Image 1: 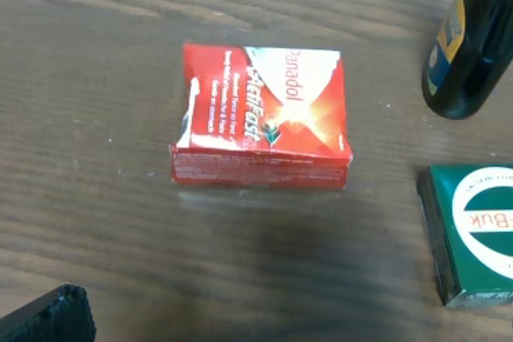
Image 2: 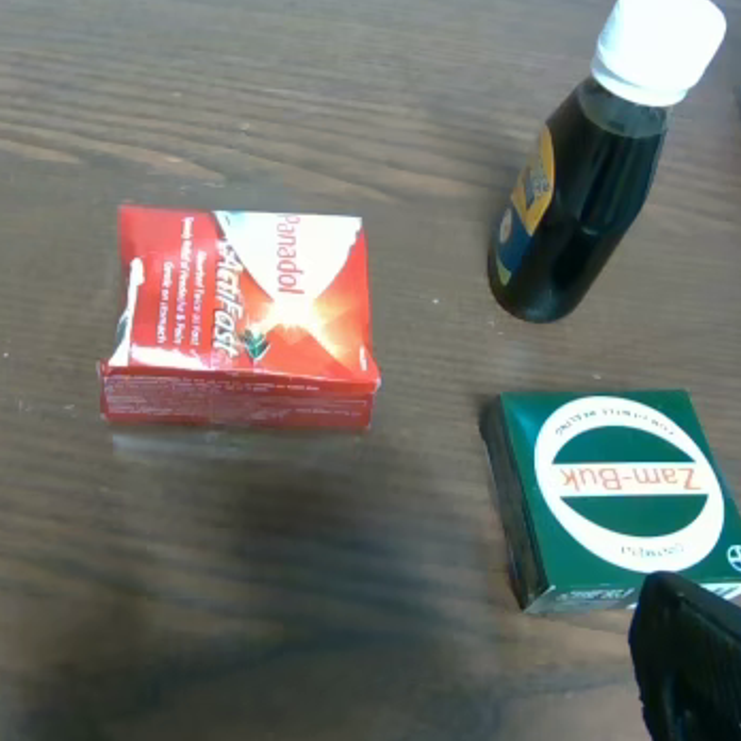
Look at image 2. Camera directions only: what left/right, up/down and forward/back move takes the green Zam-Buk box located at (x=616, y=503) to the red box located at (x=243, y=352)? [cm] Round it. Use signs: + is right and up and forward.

[-11, 4, 1]

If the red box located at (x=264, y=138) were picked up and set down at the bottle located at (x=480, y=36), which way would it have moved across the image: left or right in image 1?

right

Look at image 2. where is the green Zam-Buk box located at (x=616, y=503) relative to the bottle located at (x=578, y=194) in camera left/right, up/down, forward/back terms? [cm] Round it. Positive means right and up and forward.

[0, -9, -2]

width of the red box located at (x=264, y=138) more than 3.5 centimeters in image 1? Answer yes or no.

Yes

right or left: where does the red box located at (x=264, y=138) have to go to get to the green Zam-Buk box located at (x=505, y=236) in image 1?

right

